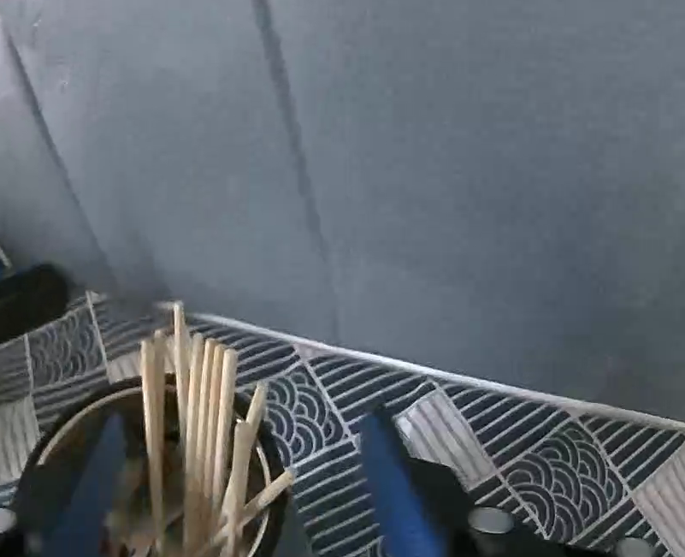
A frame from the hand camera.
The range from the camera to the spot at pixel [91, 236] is 0.404 meters.
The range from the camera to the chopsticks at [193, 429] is 0.198 meters.
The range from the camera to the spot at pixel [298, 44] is 0.228 meters.
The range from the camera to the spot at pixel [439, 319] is 0.340 meters.
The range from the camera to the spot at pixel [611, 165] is 0.219 meters.
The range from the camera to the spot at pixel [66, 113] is 0.308 meters.
